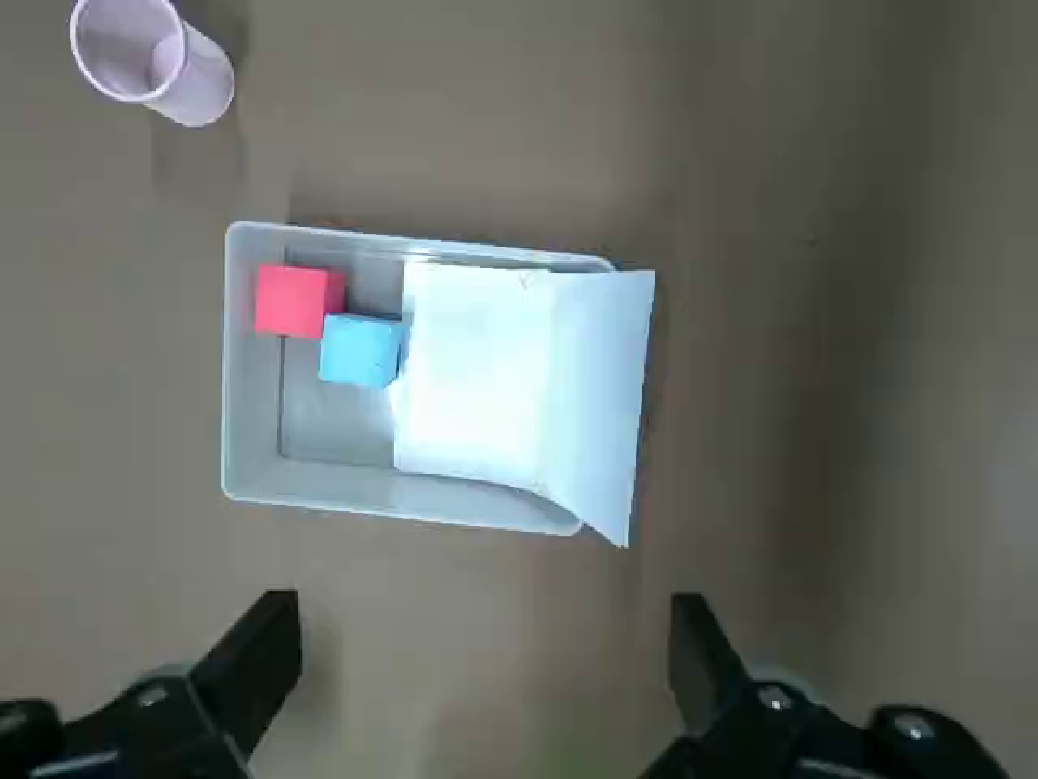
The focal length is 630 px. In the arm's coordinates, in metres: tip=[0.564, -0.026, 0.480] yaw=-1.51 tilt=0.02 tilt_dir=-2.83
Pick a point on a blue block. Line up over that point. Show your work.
Blue block: at (359, 344)
Where the gripper would land: (518, 377)
Offset right in the picture: about -0.143 m
Offset up in the picture: about 0.038 m
Picture right, in the arm's axes = (cos(yaw), sin(yaw)) = (cos(-1.51), sin(-1.51)) = (0.061, -0.998)
Picture up, in the arm's axes = (-sin(yaw), cos(yaw)) = (0.998, 0.061)
Move = offset right * picture right + offset up * picture up = -0.143 * (0.061, -0.998) + 0.038 * (0.998, 0.061) = (0.029, 0.145) m
Goal = tip + move = (0.564, -0.026) + (0.029, 0.145) = (0.593, 0.119) m
Length of the move = sqrt(0.029^2 + 0.145^2) = 0.148 m
Lined up already (within 0.02 m)? 0.148 >= 0.02, so no
